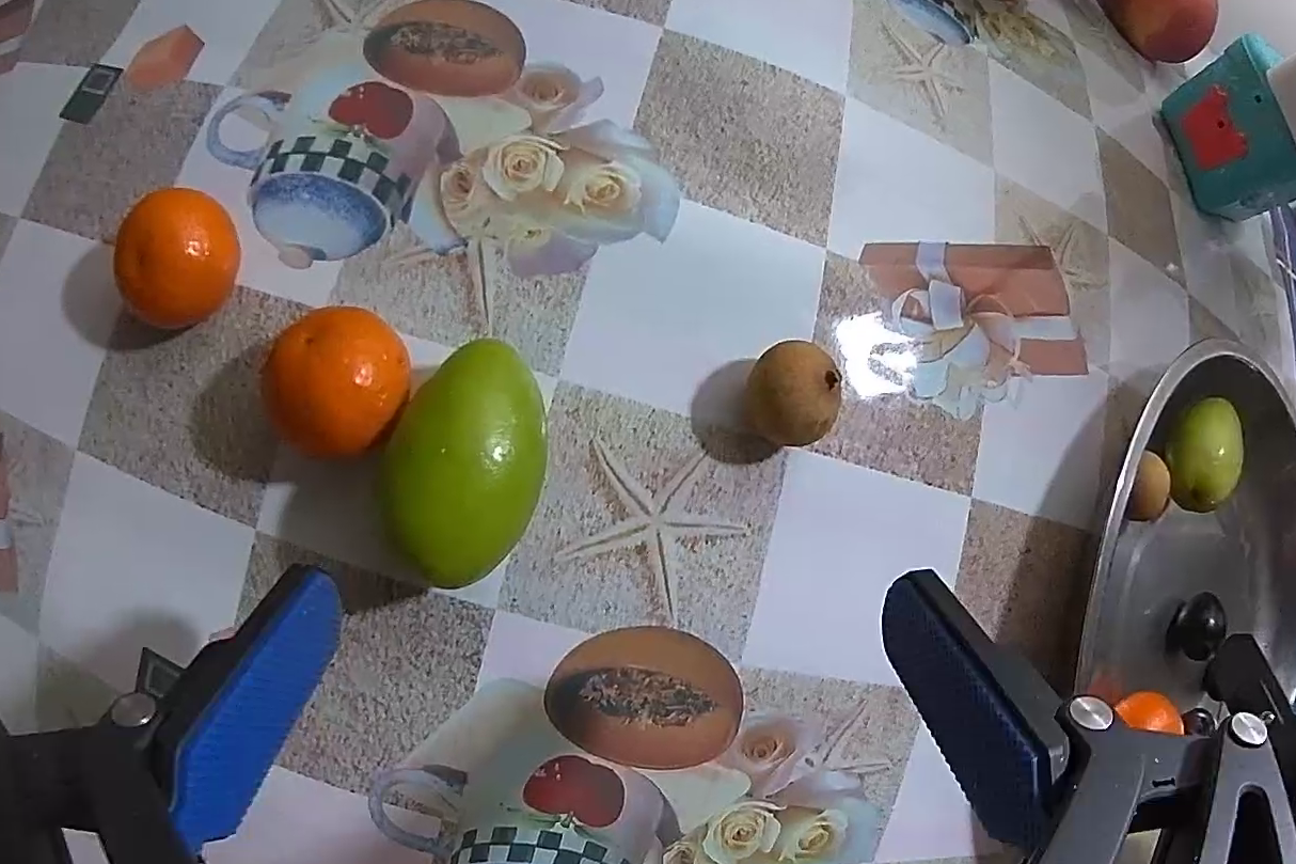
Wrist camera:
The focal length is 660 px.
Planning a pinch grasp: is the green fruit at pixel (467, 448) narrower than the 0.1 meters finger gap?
Yes

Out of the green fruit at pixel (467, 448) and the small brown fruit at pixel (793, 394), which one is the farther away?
small brown fruit

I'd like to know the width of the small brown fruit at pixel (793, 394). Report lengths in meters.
0.024

